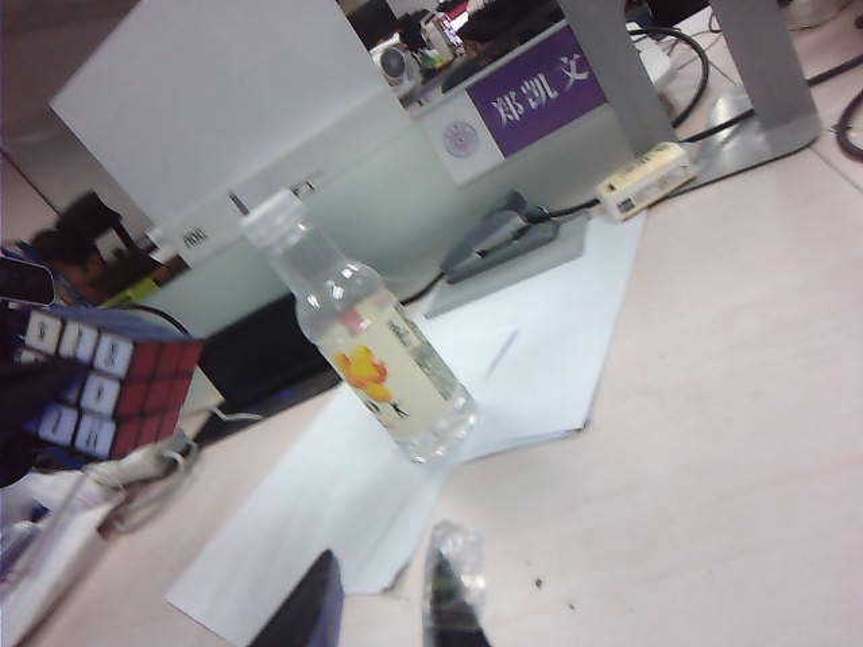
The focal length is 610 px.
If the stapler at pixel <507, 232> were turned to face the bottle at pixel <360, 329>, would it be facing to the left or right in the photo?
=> Left.
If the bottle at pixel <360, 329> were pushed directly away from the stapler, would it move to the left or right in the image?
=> Left.
